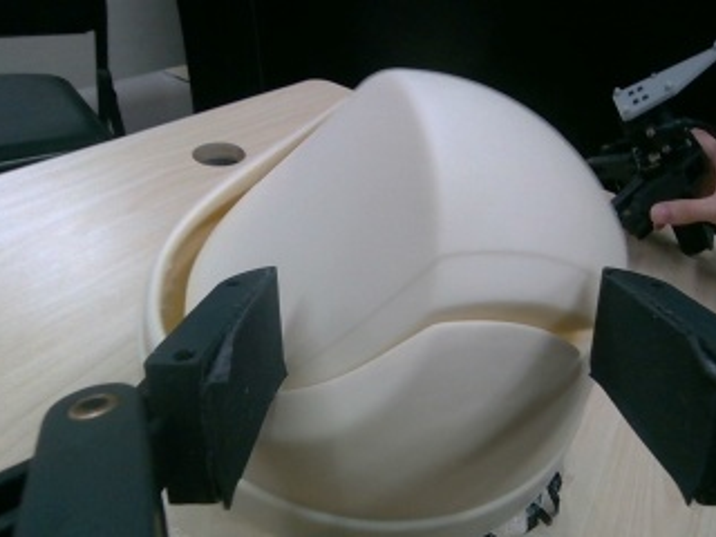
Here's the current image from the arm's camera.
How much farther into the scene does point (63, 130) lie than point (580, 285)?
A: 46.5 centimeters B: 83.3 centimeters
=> B
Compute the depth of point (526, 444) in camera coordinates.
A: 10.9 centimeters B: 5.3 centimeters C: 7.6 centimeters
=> A
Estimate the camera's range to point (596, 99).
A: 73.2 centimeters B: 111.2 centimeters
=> B
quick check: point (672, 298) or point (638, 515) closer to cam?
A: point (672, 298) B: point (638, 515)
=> A
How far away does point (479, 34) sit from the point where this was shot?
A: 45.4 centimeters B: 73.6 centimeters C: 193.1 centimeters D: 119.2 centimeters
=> D
